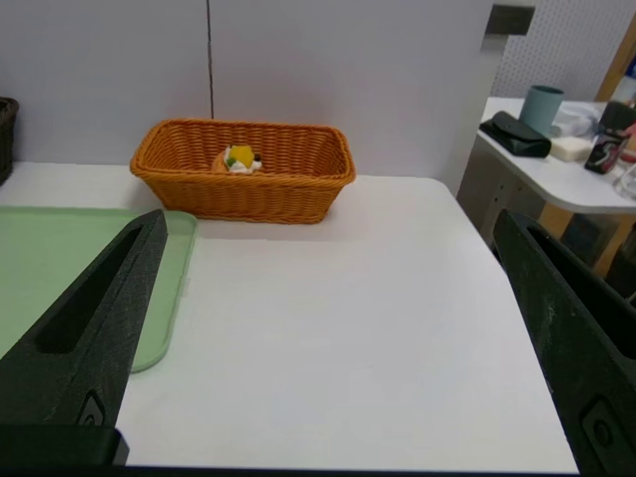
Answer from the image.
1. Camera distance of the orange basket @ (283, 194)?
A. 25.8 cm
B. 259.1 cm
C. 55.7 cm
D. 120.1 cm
C
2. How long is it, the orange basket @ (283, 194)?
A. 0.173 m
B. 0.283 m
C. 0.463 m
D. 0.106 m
B
